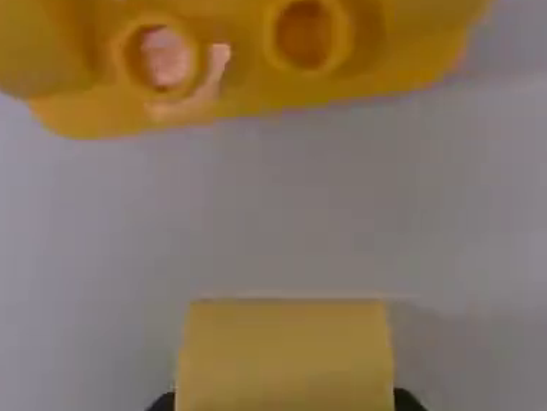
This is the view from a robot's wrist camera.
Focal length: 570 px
the yellow block at (285, 355) range from camera = 81 mm
the surface at (174, 186) depth value = 89 mm
nearest pick (the surface at (362, 254), the surface at (160, 114)) = the surface at (160, 114)
the surface at (521, 136) depth estimate = 83 mm
